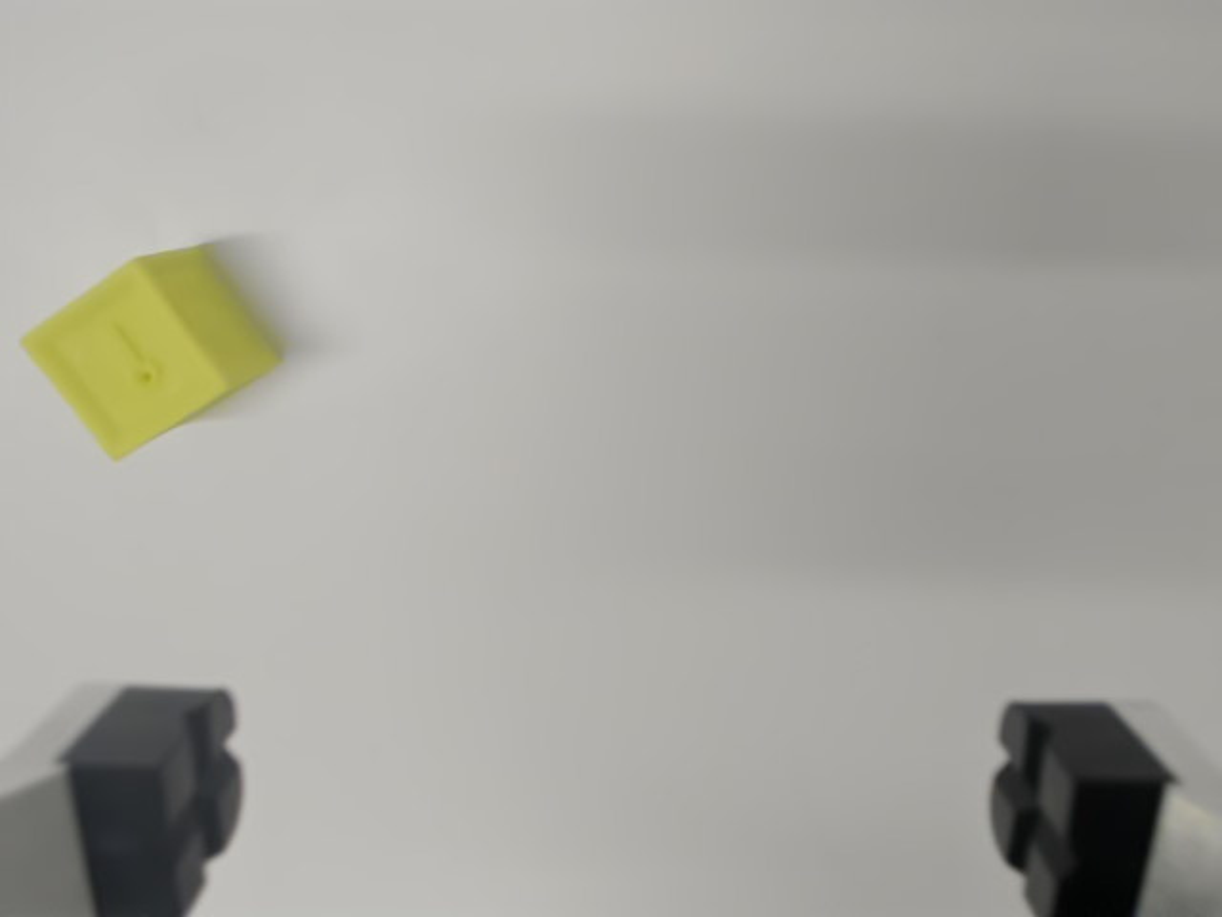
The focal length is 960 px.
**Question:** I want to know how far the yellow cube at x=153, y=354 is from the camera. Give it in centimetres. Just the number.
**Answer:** 34.6

